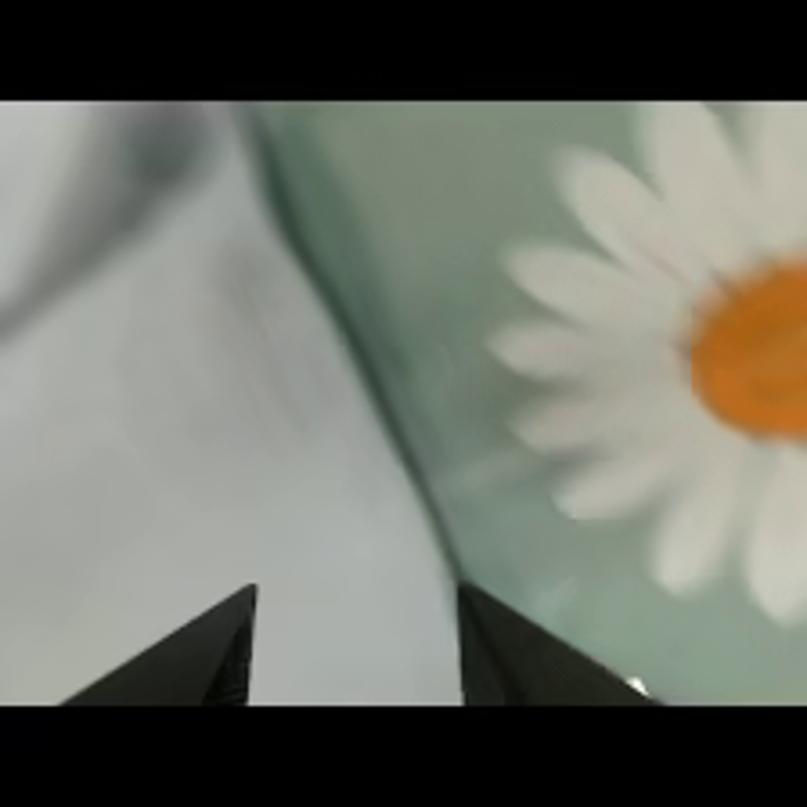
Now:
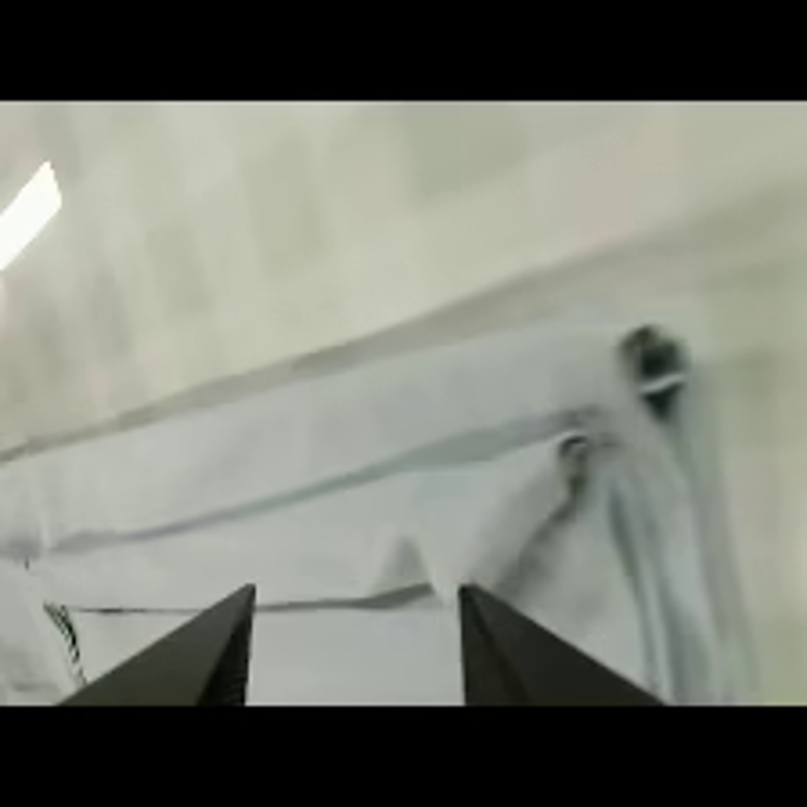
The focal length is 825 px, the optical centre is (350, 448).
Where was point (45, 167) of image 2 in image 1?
out of view
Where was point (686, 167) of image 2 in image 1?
out of view
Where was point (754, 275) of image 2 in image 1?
out of view
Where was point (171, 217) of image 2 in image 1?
out of view
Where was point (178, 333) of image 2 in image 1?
out of view
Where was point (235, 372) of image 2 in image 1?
out of view
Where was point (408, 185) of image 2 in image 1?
out of view
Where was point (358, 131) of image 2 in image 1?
out of view
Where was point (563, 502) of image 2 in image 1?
out of view
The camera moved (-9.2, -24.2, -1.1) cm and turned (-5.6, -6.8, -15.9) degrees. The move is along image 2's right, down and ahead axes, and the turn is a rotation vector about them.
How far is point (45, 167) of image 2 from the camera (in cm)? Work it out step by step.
In image 1: out of view, so can't triangulate
Estimated depth ≈ 41.5 cm
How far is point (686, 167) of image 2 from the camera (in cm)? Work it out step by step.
In image 1: out of view, so can't triangulate
Estimated depth ≈ 18.0 cm
